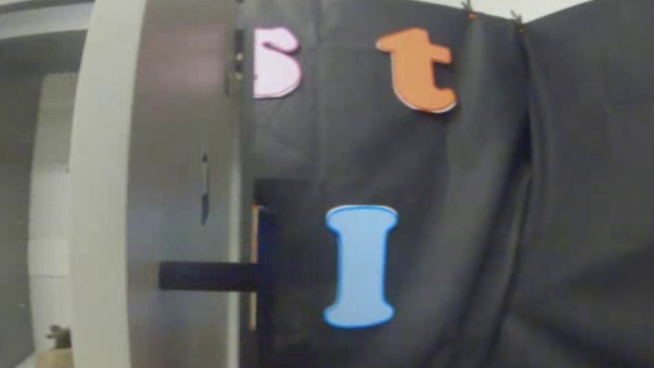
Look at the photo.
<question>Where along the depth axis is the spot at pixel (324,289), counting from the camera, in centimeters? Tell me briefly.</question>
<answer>The range from the camera to the spot at pixel (324,289) is 90.7 centimeters.</answer>
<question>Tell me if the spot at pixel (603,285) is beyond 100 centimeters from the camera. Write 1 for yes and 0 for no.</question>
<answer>0</answer>
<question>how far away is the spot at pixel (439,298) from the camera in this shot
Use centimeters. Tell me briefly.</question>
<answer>From where the picture was taken, the spot at pixel (439,298) is about 89.3 centimeters away.</answer>
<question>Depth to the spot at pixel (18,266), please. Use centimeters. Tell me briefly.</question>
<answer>The spot at pixel (18,266) lies at roughly 55.0 centimeters from the camera.</answer>
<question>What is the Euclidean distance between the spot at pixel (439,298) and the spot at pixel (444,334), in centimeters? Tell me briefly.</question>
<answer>The spot at pixel (439,298) and the spot at pixel (444,334) are 10.4 centimeters apart.</answer>
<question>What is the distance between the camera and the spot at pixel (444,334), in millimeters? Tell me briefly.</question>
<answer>From where the picture was taken, the spot at pixel (444,334) is about 885 millimeters away.</answer>
